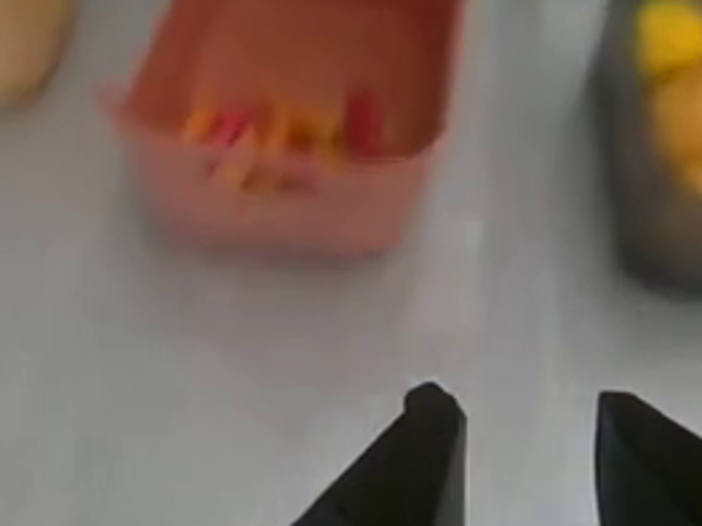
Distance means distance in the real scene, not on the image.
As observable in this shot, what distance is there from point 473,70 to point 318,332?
188 millimetres

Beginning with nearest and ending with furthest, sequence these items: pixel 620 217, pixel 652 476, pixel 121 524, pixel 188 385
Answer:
pixel 652 476 → pixel 121 524 → pixel 188 385 → pixel 620 217

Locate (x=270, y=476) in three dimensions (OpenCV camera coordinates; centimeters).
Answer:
(-3.0, 8.3, 34.1)

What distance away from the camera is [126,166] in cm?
42.5

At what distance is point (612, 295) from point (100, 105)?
0.27m

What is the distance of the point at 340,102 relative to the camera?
0.45 meters

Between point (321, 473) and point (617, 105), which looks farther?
point (617, 105)

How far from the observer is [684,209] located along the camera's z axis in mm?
353

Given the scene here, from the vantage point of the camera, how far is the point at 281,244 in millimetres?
390

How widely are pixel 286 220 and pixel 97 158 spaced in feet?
0.37

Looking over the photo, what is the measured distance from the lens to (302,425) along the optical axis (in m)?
0.35

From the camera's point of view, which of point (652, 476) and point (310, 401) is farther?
point (310, 401)

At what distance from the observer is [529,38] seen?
496 mm

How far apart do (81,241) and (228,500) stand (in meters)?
0.14

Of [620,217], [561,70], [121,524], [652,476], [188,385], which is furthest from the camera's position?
[561,70]

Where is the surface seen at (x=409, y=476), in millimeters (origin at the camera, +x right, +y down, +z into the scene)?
(6, 20, 80)

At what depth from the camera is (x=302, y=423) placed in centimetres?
35.4

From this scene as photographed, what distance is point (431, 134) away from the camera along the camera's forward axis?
0.40m

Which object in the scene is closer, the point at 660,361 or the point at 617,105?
the point at 660,361

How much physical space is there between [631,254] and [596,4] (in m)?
0.19

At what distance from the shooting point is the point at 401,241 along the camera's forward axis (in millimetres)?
408

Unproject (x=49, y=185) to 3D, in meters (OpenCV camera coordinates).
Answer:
(-0.137, -0.035, 0.416)

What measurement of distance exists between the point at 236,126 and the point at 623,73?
0.649 feet
